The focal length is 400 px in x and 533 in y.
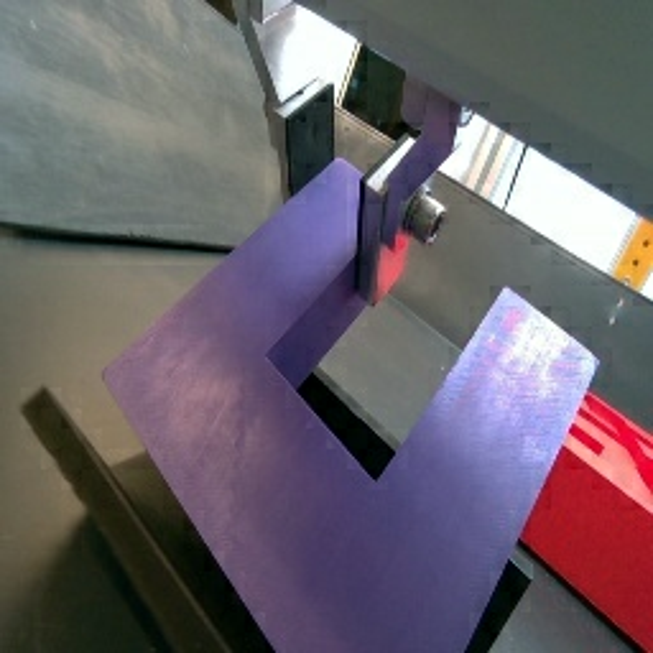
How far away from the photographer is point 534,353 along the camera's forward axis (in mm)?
163

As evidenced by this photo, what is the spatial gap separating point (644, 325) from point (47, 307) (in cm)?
57.0

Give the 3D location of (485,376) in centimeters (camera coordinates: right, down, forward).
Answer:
(6.6, 1.5, 15.7)

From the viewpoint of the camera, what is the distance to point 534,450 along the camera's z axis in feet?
0.47

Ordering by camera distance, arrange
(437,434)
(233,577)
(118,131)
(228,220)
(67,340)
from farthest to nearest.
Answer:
(228,220) > (118,131) > (67,340) > (437,434) > (233,577)

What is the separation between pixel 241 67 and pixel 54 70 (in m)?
0.23

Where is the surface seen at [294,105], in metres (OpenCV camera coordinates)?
(-0.012, -0.077, 0.184)

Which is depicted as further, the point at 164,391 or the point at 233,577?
the point at 164,391

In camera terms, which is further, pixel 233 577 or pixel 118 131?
pixel 118 131

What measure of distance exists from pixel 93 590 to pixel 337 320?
0.13m

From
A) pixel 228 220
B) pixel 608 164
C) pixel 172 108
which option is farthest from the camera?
pixel 228 220

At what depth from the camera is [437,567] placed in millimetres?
126

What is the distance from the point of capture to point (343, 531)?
0.430 ft

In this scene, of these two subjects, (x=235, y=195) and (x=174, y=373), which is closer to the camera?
(x=174, y=373)

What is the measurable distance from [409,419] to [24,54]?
0.30 m

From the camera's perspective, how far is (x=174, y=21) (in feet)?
1.19

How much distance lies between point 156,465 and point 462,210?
19.43 inches

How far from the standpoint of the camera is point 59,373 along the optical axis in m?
0.16

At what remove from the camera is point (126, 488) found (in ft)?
0.42

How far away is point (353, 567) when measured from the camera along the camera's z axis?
0.13 metres

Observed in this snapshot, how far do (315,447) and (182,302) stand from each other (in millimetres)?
77

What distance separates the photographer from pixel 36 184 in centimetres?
22.8

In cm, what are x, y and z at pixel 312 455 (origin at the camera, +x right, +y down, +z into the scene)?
(-0.3, 3.5, 14.3)
